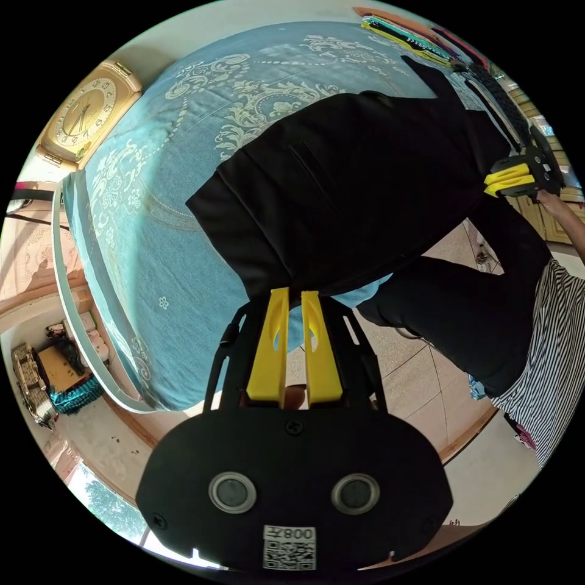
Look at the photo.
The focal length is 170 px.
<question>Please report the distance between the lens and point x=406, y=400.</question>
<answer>Approx. 1081 mm</answer>
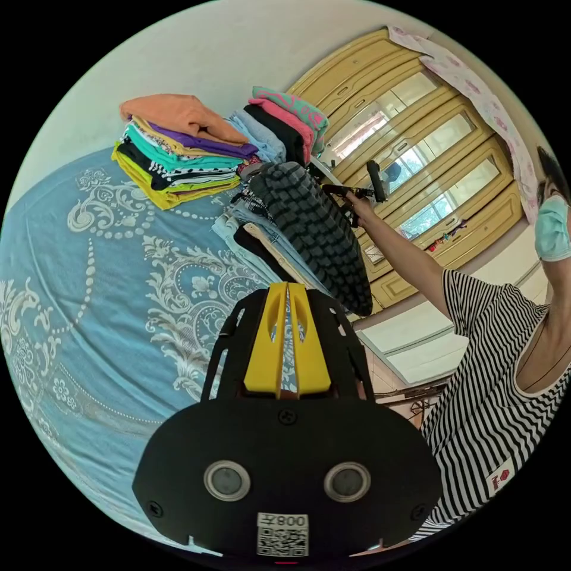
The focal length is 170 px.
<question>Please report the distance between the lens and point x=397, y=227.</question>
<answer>Approx. 1430 mm</answer>
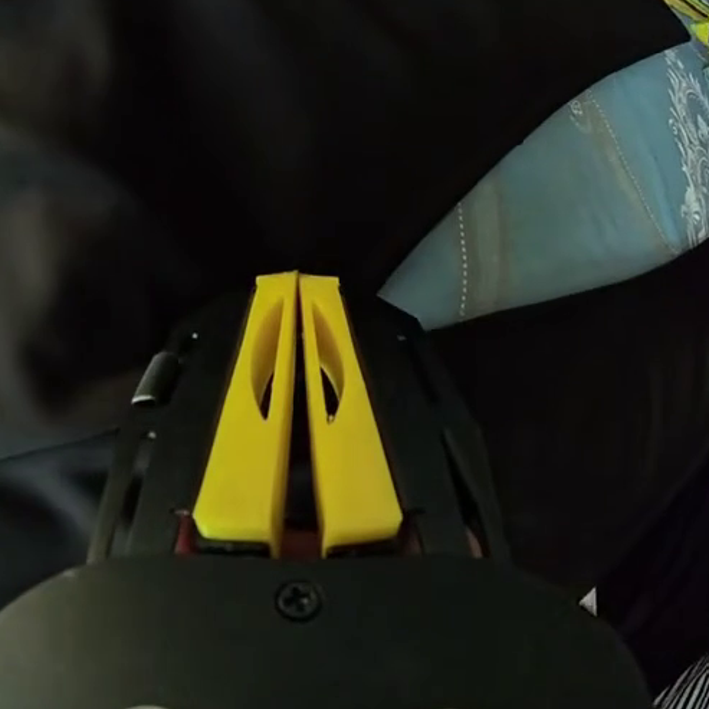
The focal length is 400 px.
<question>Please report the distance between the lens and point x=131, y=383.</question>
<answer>Approx. 141 mm</answer>
